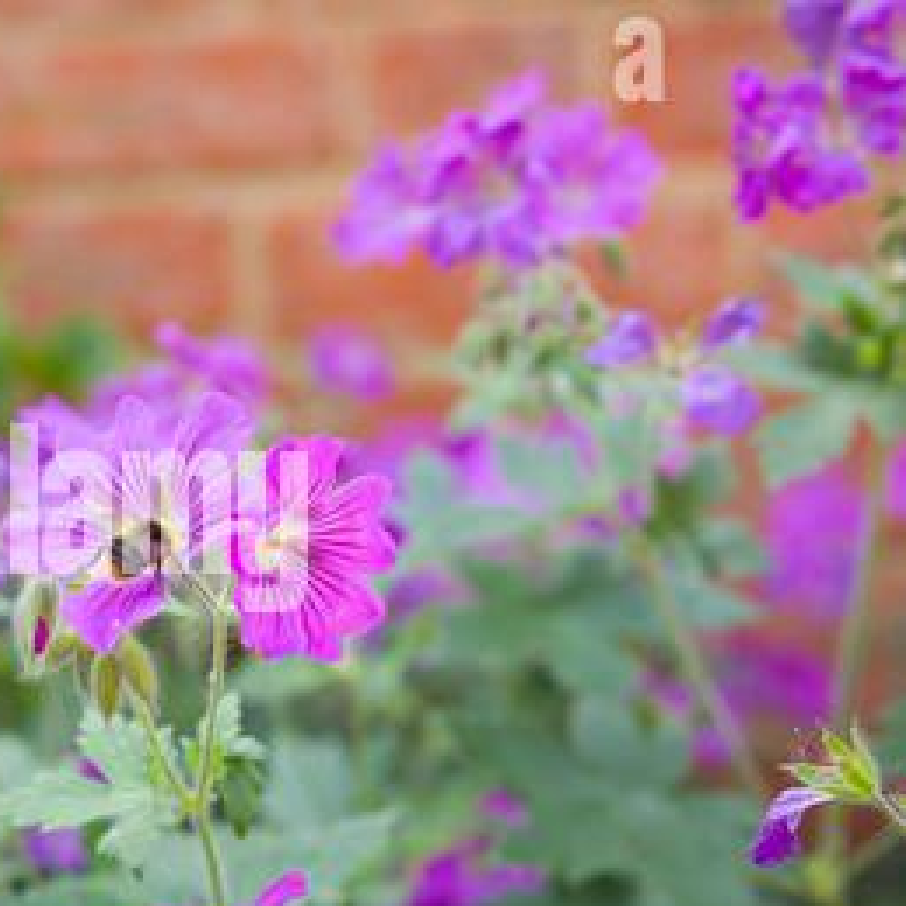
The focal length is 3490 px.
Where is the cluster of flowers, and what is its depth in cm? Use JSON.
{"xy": [208, 526], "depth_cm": 62.4}
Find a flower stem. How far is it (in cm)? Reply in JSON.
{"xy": [211, 760], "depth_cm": 66.6}
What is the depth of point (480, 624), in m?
0.90
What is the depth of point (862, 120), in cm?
76.8
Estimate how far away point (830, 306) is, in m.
0.84
